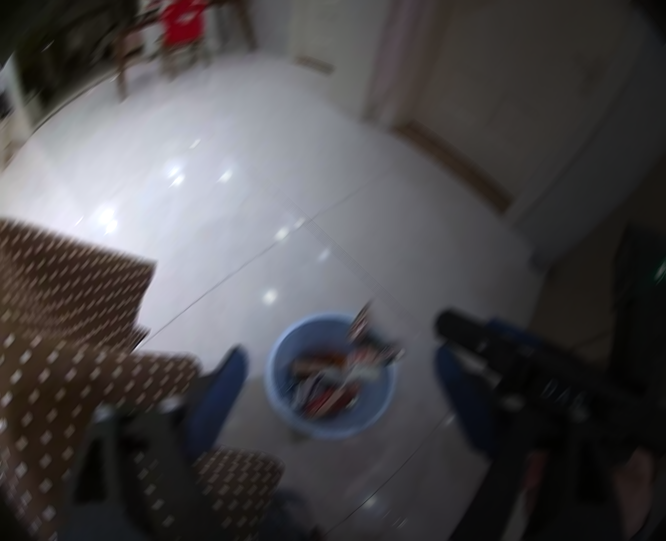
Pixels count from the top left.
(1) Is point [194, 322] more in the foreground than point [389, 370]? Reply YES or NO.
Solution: NO
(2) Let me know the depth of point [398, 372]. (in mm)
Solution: 714 mm
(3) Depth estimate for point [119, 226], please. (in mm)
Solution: 813 mm
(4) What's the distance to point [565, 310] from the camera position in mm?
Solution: 655 mm
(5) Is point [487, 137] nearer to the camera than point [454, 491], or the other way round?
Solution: point [454, 491]
